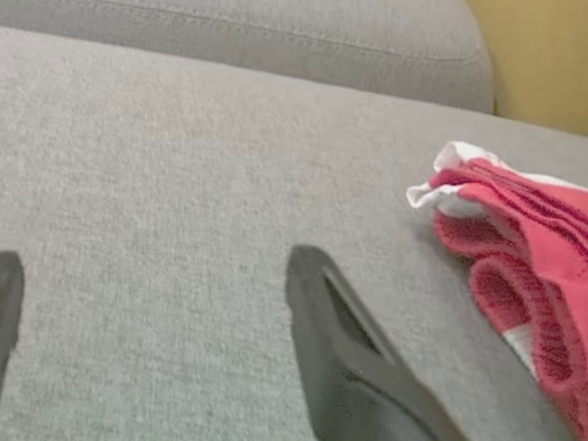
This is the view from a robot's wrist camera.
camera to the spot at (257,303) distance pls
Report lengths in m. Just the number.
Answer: 0.205
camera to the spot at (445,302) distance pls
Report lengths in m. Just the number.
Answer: 0.235
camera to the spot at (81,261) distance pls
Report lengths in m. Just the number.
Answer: 0.192
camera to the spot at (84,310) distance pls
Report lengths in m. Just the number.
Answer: 0.179
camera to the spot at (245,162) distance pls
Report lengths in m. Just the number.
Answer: 0.263
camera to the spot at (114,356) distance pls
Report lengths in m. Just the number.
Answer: 0.172
